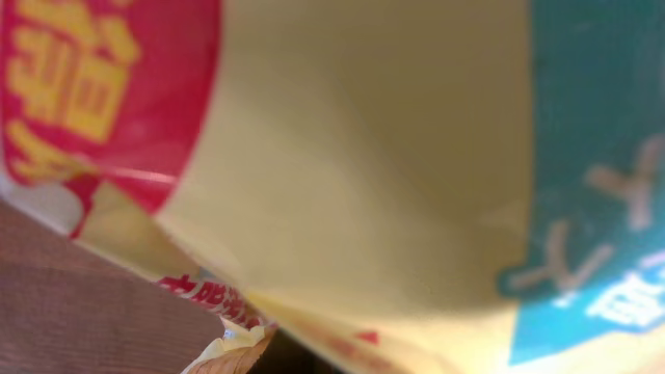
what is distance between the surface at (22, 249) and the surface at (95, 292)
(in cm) 5.7
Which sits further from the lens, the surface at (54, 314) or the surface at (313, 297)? surface at (54, 314)
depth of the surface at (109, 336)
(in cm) 20.5
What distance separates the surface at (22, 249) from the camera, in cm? 21.5
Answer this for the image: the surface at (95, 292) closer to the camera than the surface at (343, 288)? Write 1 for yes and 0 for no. 0
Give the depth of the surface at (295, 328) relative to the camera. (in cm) 6.3
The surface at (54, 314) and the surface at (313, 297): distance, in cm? 22.7
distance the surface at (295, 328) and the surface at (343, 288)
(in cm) 1.2
